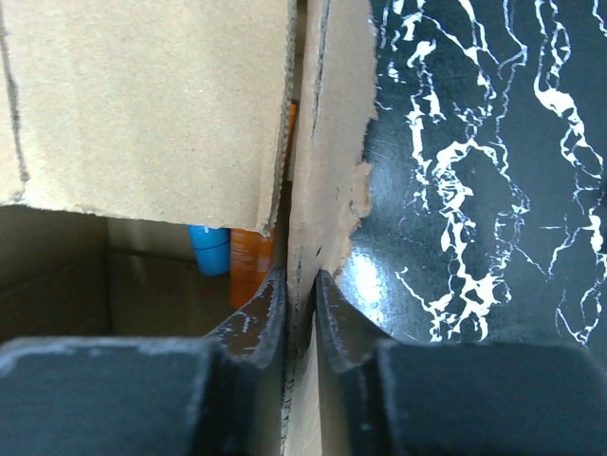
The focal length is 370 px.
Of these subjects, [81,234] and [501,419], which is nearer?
[501,419]

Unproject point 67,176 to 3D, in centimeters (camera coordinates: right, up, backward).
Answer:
(-7.3, 1.7, -11.3)

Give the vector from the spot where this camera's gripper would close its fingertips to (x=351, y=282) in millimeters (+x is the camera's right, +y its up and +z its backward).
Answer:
(39, -23, -163)

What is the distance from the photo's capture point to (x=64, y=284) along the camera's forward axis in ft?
0.89

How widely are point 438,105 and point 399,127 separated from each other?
32 millimetres

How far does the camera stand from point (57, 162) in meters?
0.11

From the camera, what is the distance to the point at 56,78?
10.4cm

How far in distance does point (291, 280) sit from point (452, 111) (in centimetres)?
21.6

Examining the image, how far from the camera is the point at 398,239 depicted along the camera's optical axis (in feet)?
0.99

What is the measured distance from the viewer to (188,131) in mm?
113

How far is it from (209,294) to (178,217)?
0.643 feet

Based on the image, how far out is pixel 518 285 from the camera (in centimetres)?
30.2

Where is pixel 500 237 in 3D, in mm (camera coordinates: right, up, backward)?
(153, -4, -294)

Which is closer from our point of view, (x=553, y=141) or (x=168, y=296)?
(x=553, y=141)

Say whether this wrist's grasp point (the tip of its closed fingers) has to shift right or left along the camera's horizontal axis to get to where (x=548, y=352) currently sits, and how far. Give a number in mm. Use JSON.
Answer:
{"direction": "right", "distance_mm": 24}

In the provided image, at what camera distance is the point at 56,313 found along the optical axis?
0.27 m

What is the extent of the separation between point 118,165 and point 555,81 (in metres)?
0.29

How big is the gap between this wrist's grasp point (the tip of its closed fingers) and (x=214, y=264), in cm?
13.9

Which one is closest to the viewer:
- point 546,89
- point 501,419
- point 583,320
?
point 501,419

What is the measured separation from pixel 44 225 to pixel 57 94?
176mm

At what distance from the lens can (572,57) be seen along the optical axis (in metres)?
0.26

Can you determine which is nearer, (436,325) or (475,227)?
(475,227)

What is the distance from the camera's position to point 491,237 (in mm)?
294

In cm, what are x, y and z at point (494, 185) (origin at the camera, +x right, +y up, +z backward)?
(14.4, 3.6, -28.5)

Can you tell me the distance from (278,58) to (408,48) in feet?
0.64

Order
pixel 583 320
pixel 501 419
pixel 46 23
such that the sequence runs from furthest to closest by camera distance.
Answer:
1. pixel 583 320
2. pixel 46 23
3. pixel 501 419

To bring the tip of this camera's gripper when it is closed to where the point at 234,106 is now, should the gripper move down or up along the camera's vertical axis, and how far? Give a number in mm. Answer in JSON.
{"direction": "up", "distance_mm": 57}
